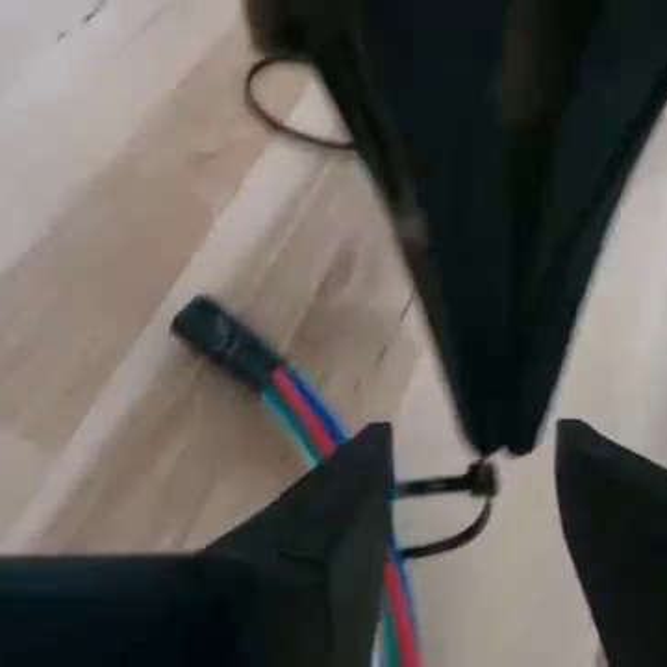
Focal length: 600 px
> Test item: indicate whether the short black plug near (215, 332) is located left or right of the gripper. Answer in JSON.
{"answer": "left"}
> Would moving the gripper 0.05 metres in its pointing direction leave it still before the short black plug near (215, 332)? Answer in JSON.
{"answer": true}
